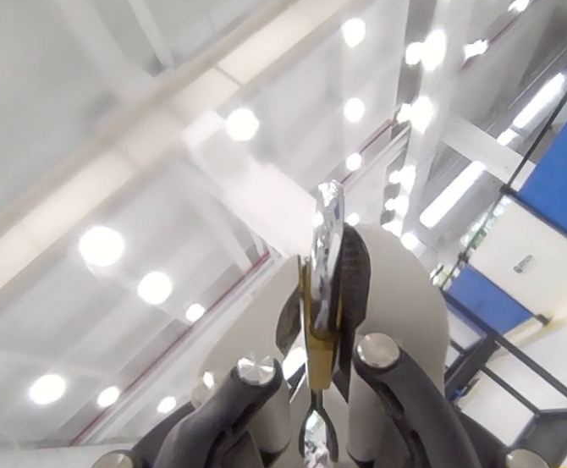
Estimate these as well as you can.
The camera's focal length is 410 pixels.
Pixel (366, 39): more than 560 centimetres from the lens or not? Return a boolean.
false
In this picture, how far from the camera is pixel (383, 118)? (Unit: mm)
4443 millimetres
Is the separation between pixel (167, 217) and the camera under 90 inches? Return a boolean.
false
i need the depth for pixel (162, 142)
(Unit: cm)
258.1 centimetres
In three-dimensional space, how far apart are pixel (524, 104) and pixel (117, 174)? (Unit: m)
4.766 metres
